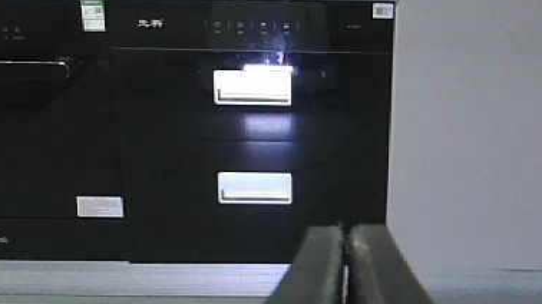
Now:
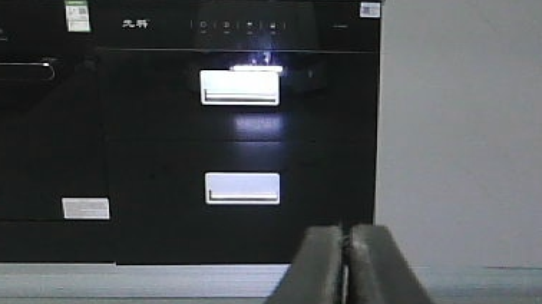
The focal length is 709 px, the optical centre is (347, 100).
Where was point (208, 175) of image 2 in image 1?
[221, 175]
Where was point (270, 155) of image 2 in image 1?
[282, 155]
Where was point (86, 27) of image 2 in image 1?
[101, 27]
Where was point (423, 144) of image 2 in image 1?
[435, 145]
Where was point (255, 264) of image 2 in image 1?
[268, 264]
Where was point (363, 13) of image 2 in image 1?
[376, 14]
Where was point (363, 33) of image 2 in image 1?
[376, 34]
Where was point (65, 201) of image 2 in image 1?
[79, 199]
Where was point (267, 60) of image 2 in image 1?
[280, 61]
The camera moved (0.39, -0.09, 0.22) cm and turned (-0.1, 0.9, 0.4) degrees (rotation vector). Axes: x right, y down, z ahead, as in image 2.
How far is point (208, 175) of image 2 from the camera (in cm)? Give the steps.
Same point in image 1: (221, 175)
Lens distortion: small
Without the rotation = (221, 175) rotated by (0.1, -0.9, -0.4) degrees = (210, 175)
Shift in x = 210 - 208 = 2 px, too small to triangulate
Estimated depth ≈ 157.6 cm
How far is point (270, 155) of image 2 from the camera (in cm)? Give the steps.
Same point in image 1: (282, 155)
Lens distortion: small
Without the rotation = (282, 155) rotated by (0.1, -0.9, -0.4) degrees = (271, 154)
Shift in x = 271 - 270 = 1 px, too small to triangulate
Estimated depth ≈ 156.2 cm
